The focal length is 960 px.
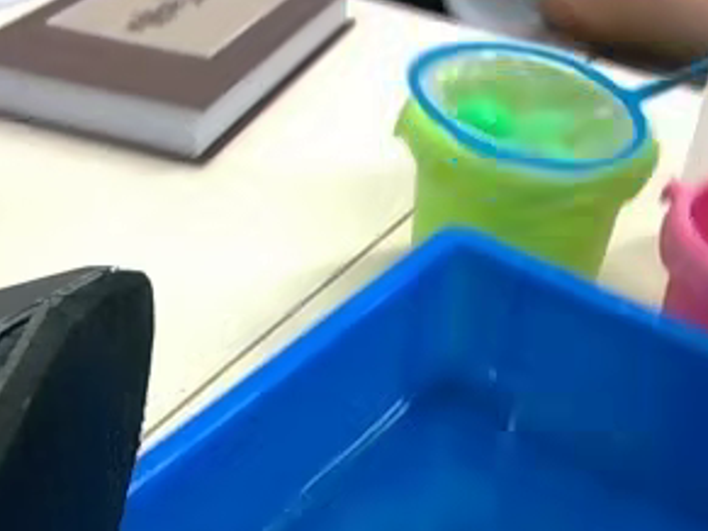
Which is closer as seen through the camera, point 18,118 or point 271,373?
point 271,373

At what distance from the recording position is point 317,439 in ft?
1.050

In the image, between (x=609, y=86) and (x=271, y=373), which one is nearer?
(x=271, y=373)

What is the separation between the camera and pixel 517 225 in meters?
0.375

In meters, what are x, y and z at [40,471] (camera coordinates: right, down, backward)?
(-0.022, 0.014, -0.066)

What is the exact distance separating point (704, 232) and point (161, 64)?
1.131ft

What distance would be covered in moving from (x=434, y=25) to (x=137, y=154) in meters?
0.302

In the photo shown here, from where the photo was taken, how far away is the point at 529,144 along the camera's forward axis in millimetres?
437

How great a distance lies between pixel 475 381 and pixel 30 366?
30.6 centimetres

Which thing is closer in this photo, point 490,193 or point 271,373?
point 271,373

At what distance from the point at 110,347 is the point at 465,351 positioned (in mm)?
286

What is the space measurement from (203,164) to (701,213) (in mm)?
297

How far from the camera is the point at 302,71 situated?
0.678 meters

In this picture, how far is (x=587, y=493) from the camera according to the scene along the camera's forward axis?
33.7cm

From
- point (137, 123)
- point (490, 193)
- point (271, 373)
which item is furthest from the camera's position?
point (137, 123)

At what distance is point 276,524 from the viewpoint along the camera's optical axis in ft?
1.028

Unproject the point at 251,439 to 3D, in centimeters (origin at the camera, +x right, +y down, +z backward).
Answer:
(-3.1, 5.1, -28.1)

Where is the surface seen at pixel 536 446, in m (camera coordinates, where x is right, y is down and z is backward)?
(0.068, 0.068, -0.355)

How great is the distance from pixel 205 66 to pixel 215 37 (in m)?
0.043

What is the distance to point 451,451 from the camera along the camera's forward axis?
35.5cm

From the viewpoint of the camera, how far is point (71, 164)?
554 mm

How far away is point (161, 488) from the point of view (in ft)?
0.824

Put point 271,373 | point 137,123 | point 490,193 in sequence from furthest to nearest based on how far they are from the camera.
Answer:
point 137,123, point 490,193, point 271,373
